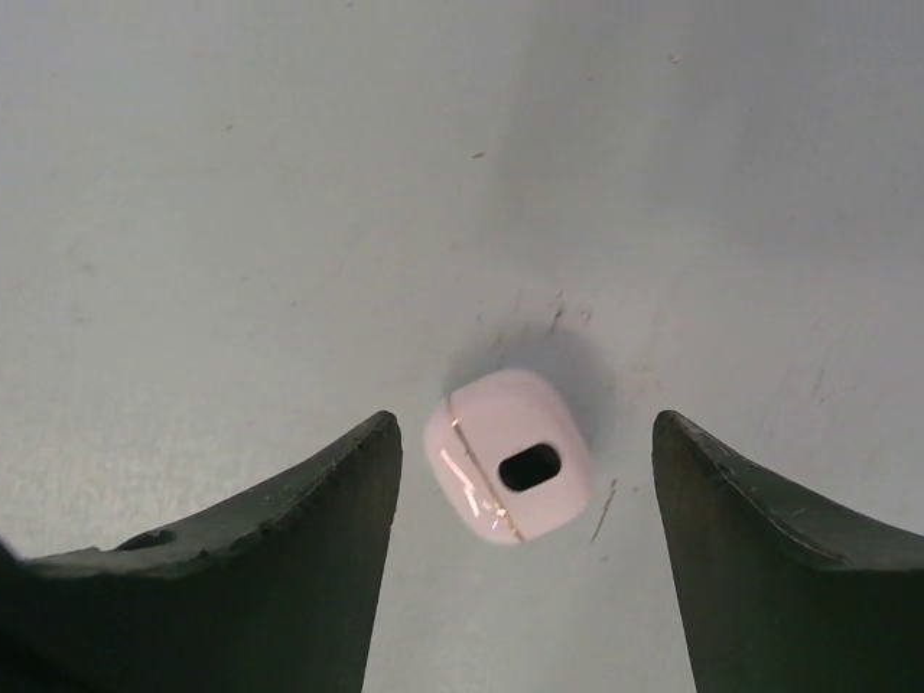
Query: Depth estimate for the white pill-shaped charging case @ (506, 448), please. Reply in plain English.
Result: The white pill-shaped charging case @ (506, 448) is at a depth of 18.1 cm.
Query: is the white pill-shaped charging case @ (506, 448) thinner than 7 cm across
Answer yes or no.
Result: yes
